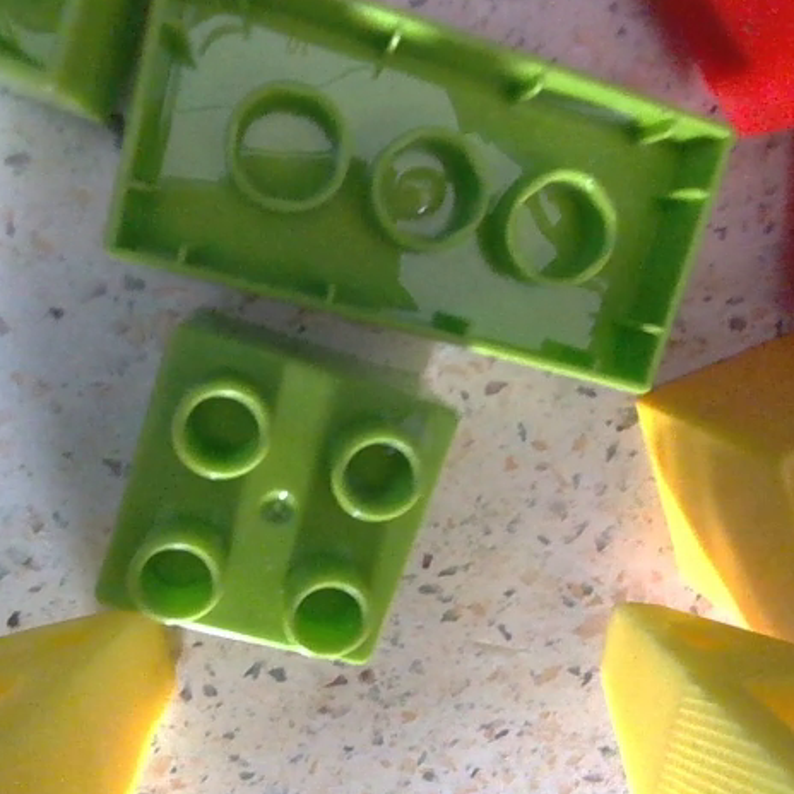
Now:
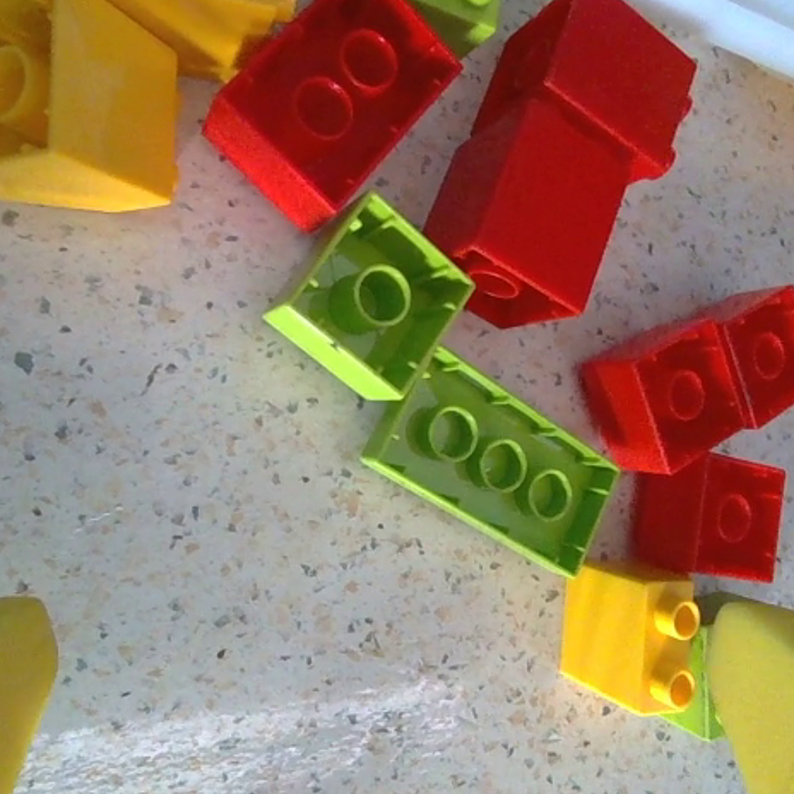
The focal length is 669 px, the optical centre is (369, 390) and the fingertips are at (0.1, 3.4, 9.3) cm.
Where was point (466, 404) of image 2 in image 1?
[313, 73]
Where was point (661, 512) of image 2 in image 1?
out of view
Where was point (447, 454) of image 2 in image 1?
[288, 195]
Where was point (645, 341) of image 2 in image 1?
out of view
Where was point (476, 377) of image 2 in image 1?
[321, 0]
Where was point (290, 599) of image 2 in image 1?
[101, 520]
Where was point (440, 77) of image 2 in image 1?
out of view
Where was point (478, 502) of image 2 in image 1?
[396, 277]
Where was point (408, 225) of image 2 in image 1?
out of view
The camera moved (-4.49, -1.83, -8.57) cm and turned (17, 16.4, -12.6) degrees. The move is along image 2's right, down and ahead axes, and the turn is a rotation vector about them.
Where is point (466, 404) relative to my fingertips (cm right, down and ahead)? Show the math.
Same point in image 1: (313, 73)
Lens distortion: small
With the camera's turn undone = (313, 73) rotated by (-17, -16.4, 12.6) degrees = (174, 257)
Shift in x = 174 - 466 = -292 px
Pixels from centre = 174 - 369 = -195 px
Depth = (focal length * move right - pixels from centre * move ahead) / shift = (669 * (-4.49) - (-195) * (-8.57)) / (-292) = (-3003.81 - 1671.15) / (-292) = -4674.96 / (-292) = 16.0 cm
Right of the camera = (x - centre x) * depth / focal length = (466 - 369) * 16.0 / 669 = 2.3 cm
Down from the camera = (y - centre y) * depth / focal length = (404 - 390) * 16.0 / 669 = 0.3 cm
Offset = (right, down, depth) - fingertips = (2.3, 0.3, 16.0) - (0.1, 3.4, 9.3) = (2.2, -3.1, 6.7) cm
Between the fingers? no
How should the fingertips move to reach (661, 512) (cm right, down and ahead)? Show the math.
Same point in image 1: out of view, so can't triangulate
Estimated depth ~ 18.1 cm
Right of the camera = (x - centre x) * depth / focal length = (661 - 369) * 18.1 / 669 = 7.9 cm
Down from the camera = (y - centre y) * depth / focal length = (512 - 390) * 18.1 / 669 = 3.3 cm
Offset = (right, down, depth) - fingertips = (7.9, 3.3, 18.1) - (0.1, 3.4, 9.3) = (7.8, -0.1, 8.8) cm
Between the fingers? no
